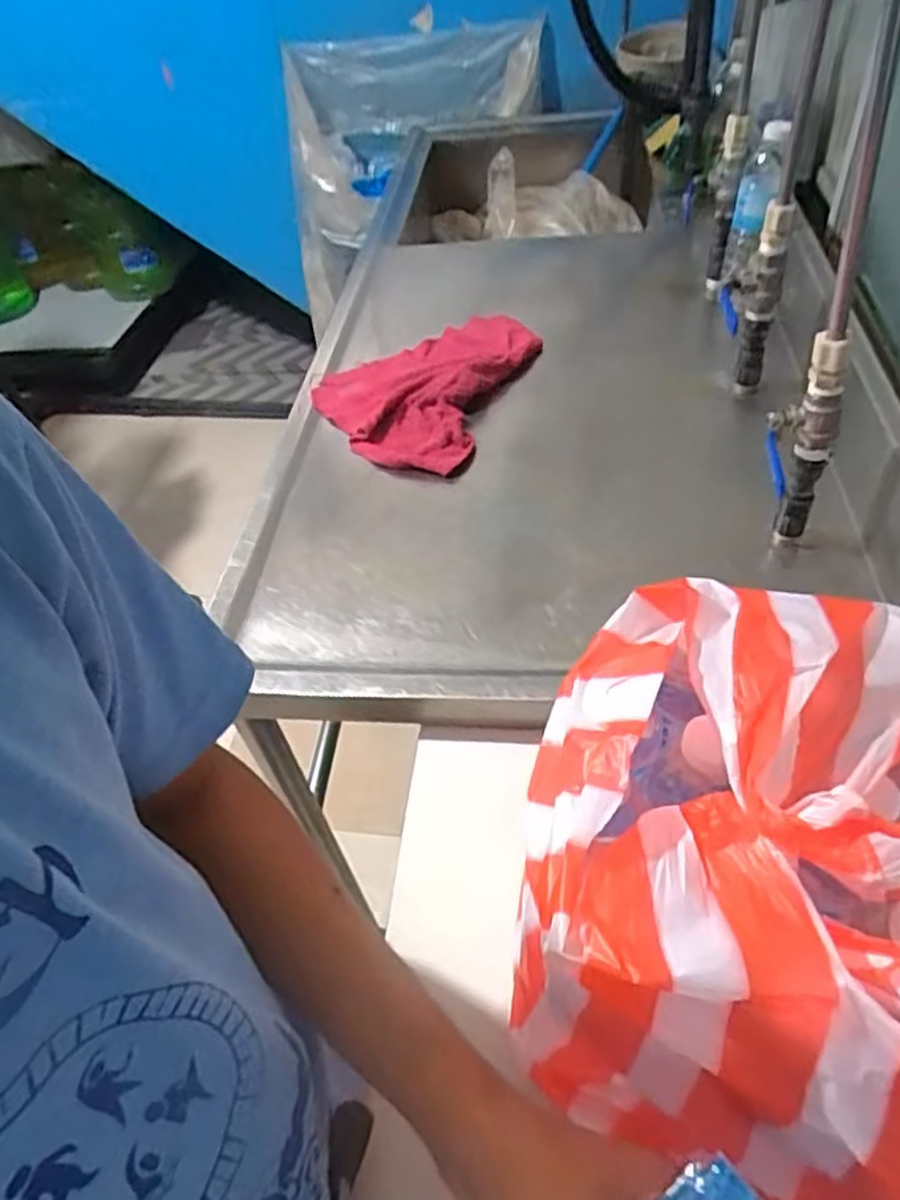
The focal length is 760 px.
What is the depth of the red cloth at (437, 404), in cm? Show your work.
Endpoints: (330, 424), (542, 339)
Actual size ~ 28.3 cm
Size in the image = sqrt((542 - 330)**2 + (424 - 339)**2) = 228 px
Distance from the camera = focal length * actual size / size in the image = 760 * 28.3 / 228 = 94.3 cm
